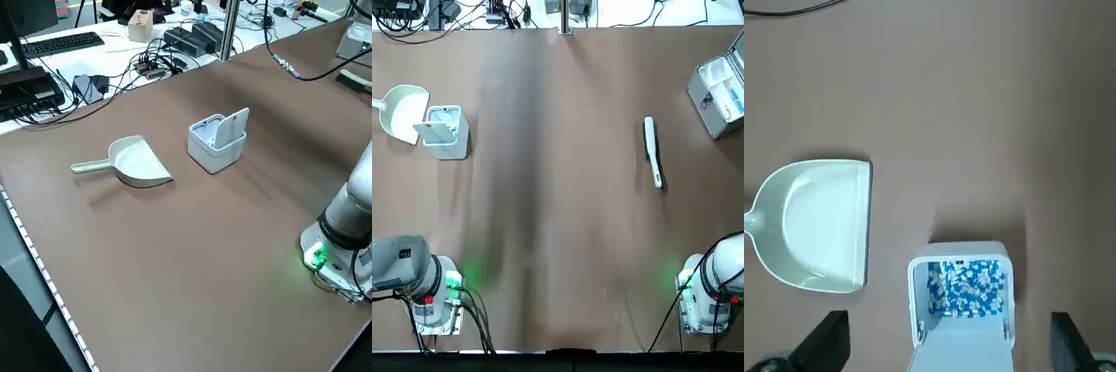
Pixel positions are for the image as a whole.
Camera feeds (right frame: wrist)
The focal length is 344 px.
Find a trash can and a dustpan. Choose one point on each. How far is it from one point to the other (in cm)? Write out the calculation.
Trash can: pixel (960, 321), depth ≈ 58.7 cm
Dustpan: pixel (818, 224), depth ≈ 60.8 cm
Offset in the image plane ≈ 30.1 cm
Depth offset = 60.8 - 58.7 = 2.1 cm
Straight-line distance = √(offset in the image plane² + depth offset²) = √(30.1² + 2.1²) = 30.2 cm
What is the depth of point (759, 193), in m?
0.55
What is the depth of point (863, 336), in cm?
62.7
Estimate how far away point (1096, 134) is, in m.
0.57
